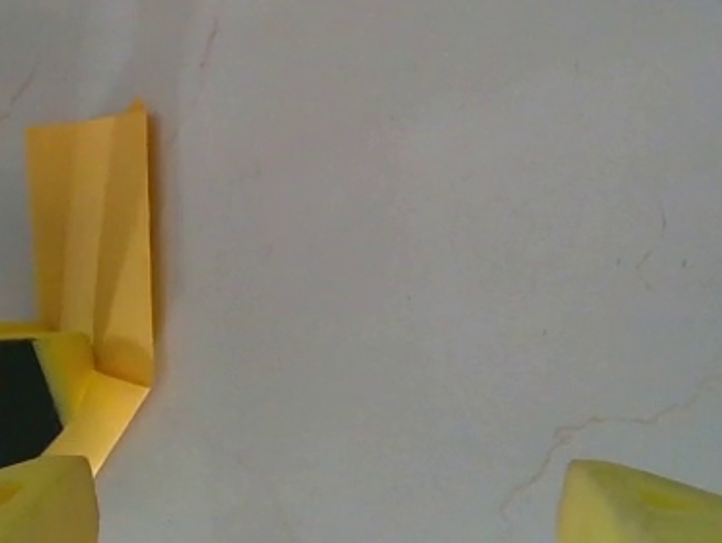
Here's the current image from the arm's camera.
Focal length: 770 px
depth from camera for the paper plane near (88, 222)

I'd say 12.1 inches.

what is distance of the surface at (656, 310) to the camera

It's 6.7 inches away.

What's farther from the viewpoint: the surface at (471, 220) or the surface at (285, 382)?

The surface at (285, 382) is deeper.

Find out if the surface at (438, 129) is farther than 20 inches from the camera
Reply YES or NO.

NO.

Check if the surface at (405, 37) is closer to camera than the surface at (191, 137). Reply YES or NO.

YES.

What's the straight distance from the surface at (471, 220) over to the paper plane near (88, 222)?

It's about 7.0 inches.

